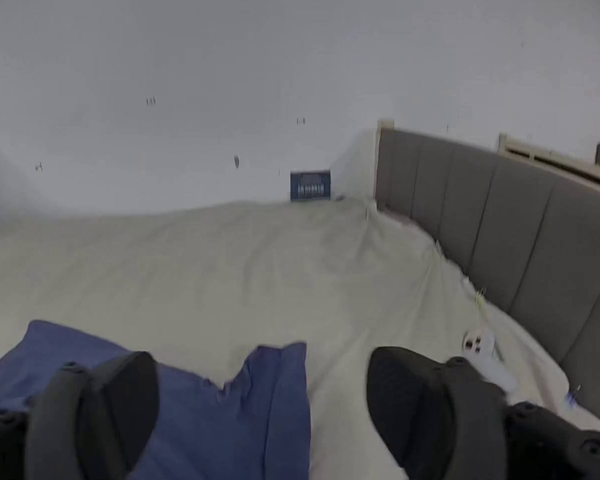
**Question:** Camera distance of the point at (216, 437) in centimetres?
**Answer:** 30.0 centimetres.

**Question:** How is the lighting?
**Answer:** Dim and flat

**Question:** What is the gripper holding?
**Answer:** The gripper doesn't appear to be holding anything; its jaws are open.

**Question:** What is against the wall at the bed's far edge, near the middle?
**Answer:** It is a small dark blue box or book with pale lettering on it.

